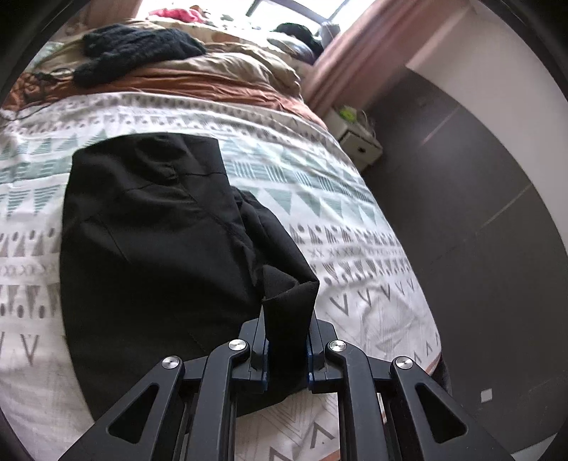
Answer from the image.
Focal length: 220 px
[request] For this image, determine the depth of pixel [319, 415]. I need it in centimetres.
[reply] About 23.9 centimetres
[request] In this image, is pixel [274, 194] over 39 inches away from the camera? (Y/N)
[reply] N
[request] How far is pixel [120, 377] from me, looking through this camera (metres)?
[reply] About 0.144 metres
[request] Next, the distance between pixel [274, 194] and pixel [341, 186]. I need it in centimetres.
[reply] About 26.9 centimetres
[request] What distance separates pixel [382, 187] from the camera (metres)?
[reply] About 1.485 metres
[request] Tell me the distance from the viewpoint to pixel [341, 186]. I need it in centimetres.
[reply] About 62.5 centimetres
